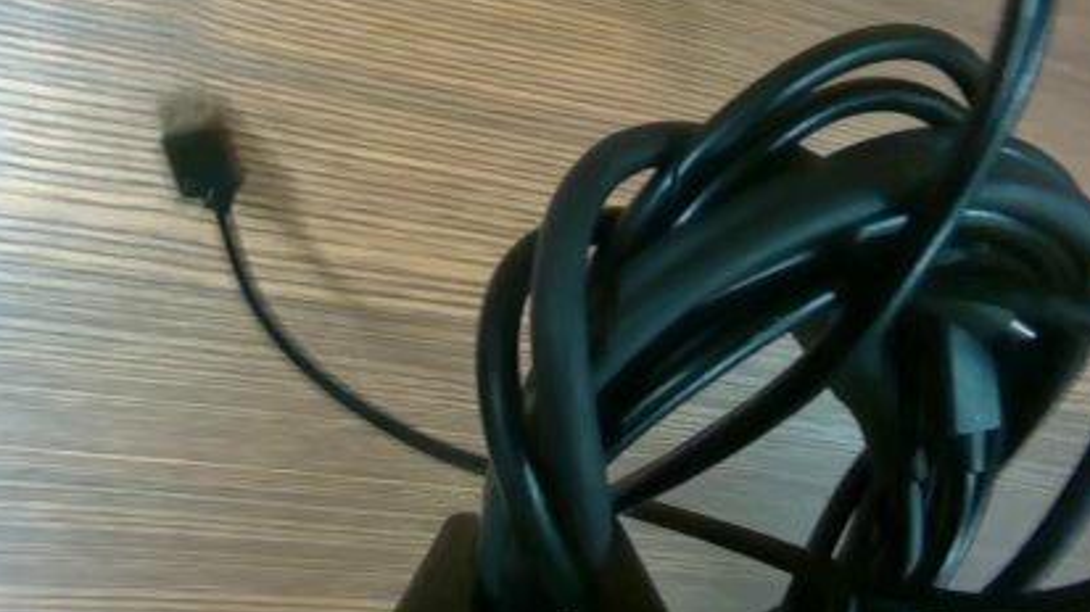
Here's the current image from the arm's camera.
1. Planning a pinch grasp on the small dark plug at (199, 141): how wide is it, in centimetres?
1.6 cm
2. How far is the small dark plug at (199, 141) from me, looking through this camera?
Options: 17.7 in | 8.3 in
8.3 in
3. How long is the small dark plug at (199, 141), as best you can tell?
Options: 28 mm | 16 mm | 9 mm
28 mm
